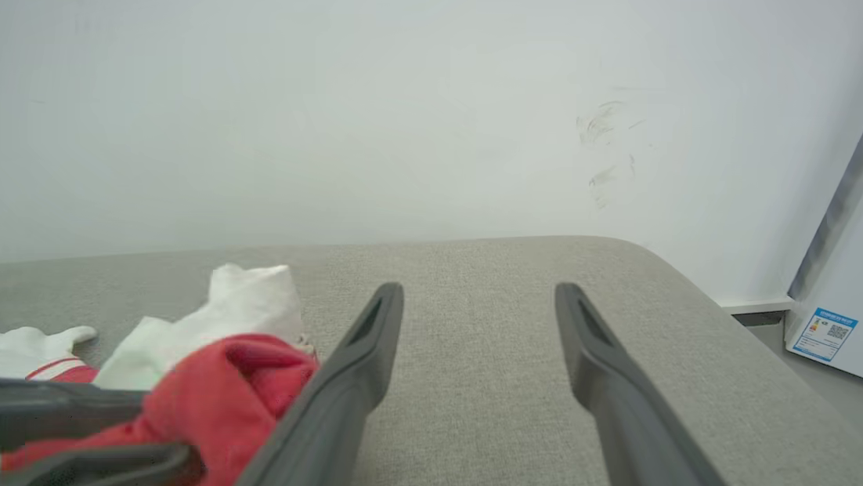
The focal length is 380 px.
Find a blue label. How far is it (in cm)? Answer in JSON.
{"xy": [825, 335], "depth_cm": 79.8}
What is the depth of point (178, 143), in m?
0.553
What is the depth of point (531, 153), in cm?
63.5
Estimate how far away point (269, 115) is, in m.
0.553
